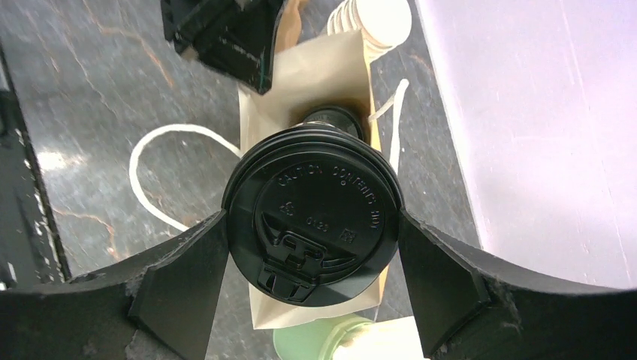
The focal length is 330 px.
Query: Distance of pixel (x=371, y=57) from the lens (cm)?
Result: 43.8 cm.
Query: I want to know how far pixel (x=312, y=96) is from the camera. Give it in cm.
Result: 30.1 cm.
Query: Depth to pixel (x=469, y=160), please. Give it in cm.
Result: 71.3 cm.
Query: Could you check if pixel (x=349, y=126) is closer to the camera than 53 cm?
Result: Yes.
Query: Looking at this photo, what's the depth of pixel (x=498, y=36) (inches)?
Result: 23.9 in.
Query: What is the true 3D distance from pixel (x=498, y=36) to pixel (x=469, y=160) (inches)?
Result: 9.9 in.
